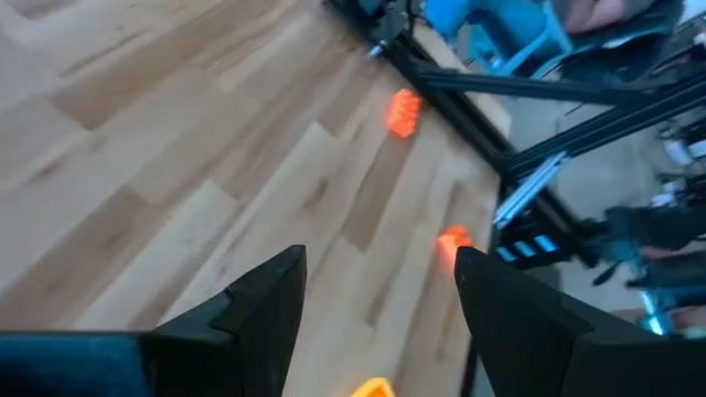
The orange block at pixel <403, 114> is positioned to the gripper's right.
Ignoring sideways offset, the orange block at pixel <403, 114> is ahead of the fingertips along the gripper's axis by 0.407 metres.
